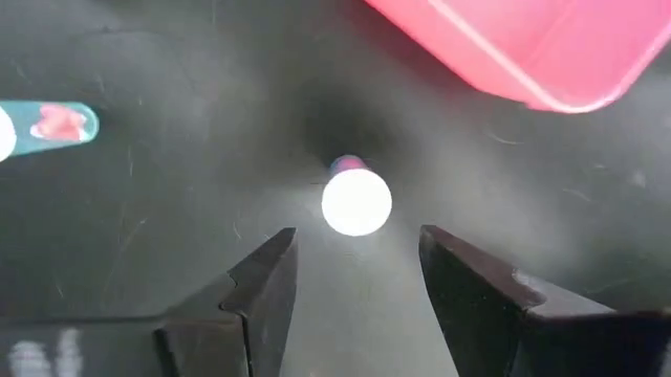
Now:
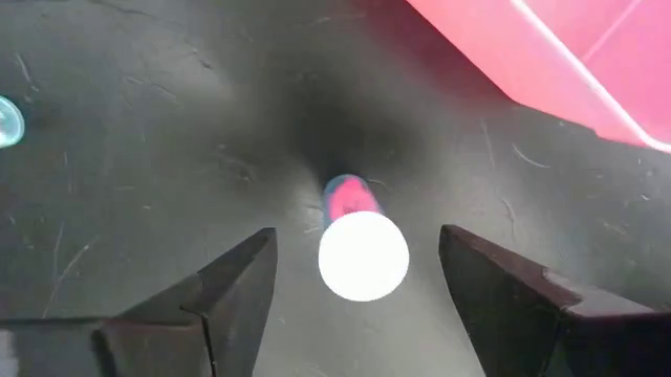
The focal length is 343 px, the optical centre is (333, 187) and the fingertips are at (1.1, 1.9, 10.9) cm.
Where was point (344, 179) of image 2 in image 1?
[344, 158]
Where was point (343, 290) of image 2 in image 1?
[342, 227]
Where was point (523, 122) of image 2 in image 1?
[495, 108]
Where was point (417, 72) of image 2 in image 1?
[404, 74]
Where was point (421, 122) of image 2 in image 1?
[410, 113]
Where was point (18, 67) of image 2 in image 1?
[97, 83]
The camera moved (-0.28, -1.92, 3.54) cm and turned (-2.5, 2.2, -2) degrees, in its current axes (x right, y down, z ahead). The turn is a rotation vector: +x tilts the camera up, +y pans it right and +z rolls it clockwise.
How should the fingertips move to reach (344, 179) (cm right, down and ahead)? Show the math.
Same point in image 1: (344, 158)
Lens distortion: small
Without the rotation = (344, 158) rotated by (2.5, -2.2, 2) degrees = (332, 143)
Parallax in y = 143 − 179 = -36 px
Pixels from centre = 143 − 187 = -44 px
Depth = (focal length × move down − pixels from centre × move ahead) / parallax = (343 × (-1.92) − (-44) × 3.54) / (-36) = (-658.56 − (-155.76)) / (-36) = -502.8 / (-36) = 14.0 cm
Right of the camera = (x − centre x) × depth / focal length = (344 − 333) × 14.0 / 343 = 0.4 cm
Down from the camera = (y − centre y) × depth / focal length = (179 − 187) × 14.0 / 343 = -0.3 cm
From the fingertips = (right, down, depth) − fingertips = (0.4, -0.3, 14.0) − (1.1, 1.9, 10.9) = (-0.7, -2.2, 3.1) cm
If I closed now, would that point be between the fingertips? no
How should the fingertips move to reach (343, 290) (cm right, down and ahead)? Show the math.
Same point in image 1: (342, 227)
Lens distortion: small
Without the rotation = (342, 227) rotated by (2.5, -2.2, 2) degrees = (328, 212)
Parallax in y = 212 − 290 = -78 px
Pixels from centre = 212 − 187 = 25 px
Depth = (focal length × move down − pixels from centre × move ahead) / parallax = (343 × (-1.92) − 25 × 3.54) / (-78) = (-658.56 − 88.5) / (-78) = -747.06 / (-78) = 9.6 cm
Right of the camera = (x − centre x) × depth / focal length = (343 − 333) × 9.6 / 343 = 0.3 cm
Down from the camera = (y − centre y) × depth / focal length = (290 − 187) × 9.6 / 343 = 2.9 cm
From the fingertips = (right, down, depth) − fingertips = (0.3, 2.9, 9.6) − (1.1, 1.9, 10.9) = (-0.8, 1.0, -1.3) cm
If I closed now, would that point be between the fingertips? yes
